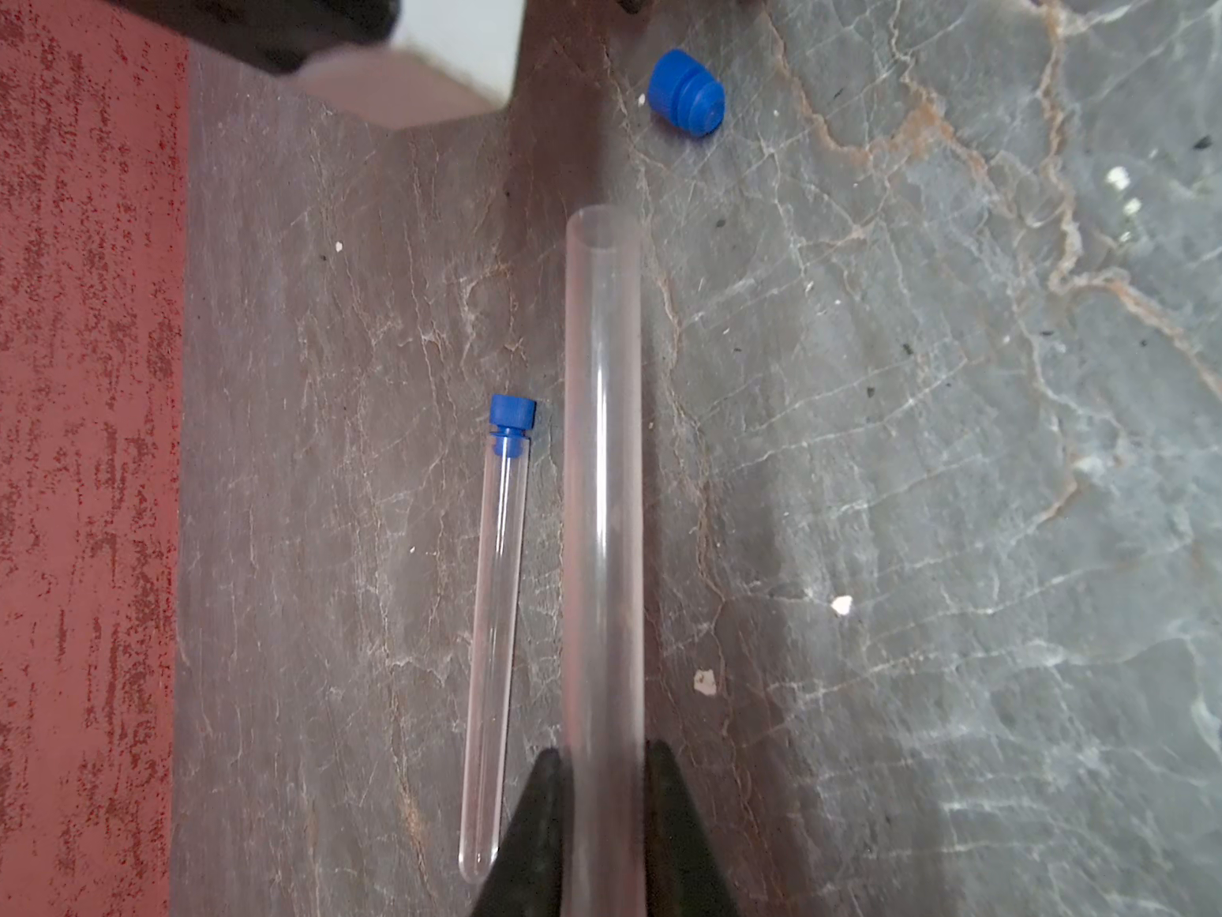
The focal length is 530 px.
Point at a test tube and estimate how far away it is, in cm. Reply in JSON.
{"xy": [511, 412], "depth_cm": 18.7}
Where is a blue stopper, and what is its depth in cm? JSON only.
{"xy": [685, 93], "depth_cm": 14.7}
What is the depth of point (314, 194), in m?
0.319
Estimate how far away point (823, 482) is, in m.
0.132
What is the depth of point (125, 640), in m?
0.440
